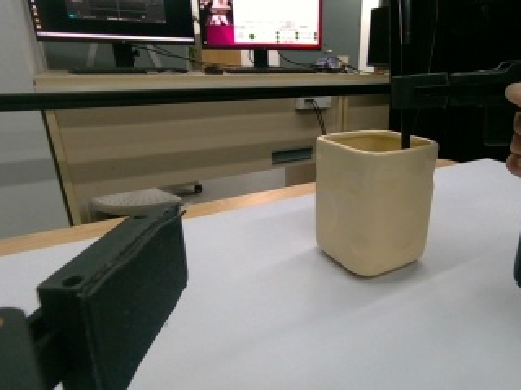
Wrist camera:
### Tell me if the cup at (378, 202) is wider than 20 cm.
No.

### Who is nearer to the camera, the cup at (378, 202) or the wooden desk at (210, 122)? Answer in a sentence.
Between the cup at (378, 202) and the wooden desk at (210, 122), the one that comes first in depth is the cup.

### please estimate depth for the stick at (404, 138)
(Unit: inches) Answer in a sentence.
Relative to the camera, the stick at (404, 138) sits at a depth of 11.4 in.

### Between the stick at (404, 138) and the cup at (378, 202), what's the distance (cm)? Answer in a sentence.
The distance separating the stick at (404, 138) and the cup at (378, 202) is roughly 6.2 cm.

